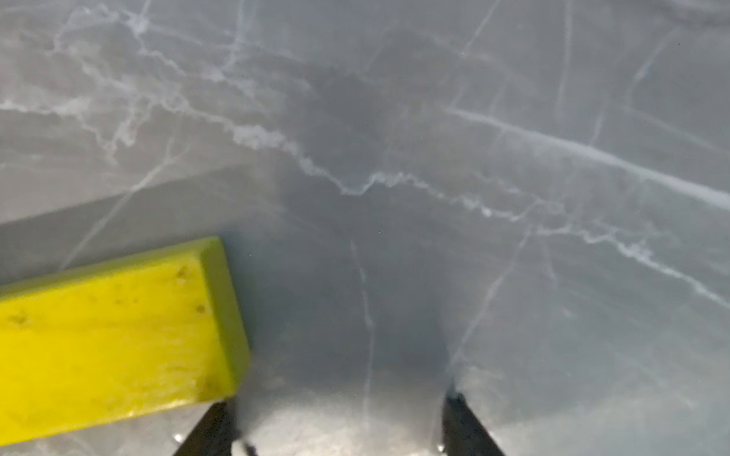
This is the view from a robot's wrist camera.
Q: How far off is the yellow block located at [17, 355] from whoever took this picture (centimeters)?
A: 7.9 cm or so.
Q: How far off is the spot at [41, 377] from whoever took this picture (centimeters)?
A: 8.0 cm or so.
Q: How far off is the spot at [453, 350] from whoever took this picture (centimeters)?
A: 9.9 cm or so.
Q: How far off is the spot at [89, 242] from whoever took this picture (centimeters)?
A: 9.0 cm or so.
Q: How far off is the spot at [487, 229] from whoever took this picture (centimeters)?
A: 9.4 cm or so.
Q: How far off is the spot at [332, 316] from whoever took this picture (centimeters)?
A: 9.6 cm or so.
